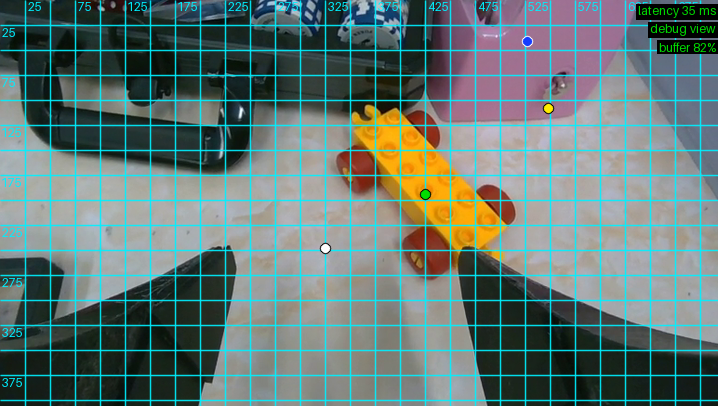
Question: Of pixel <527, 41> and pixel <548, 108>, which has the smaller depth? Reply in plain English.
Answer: Pixel <527, 41>.

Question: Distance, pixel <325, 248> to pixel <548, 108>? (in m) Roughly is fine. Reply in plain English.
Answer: Straight line: 0.18 m.

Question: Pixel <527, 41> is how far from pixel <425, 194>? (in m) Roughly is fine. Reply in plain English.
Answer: I'd say 0.11 m.

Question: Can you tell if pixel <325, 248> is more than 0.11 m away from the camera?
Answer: Yes

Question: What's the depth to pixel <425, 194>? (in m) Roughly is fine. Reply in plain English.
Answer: It's 0.21 m away.

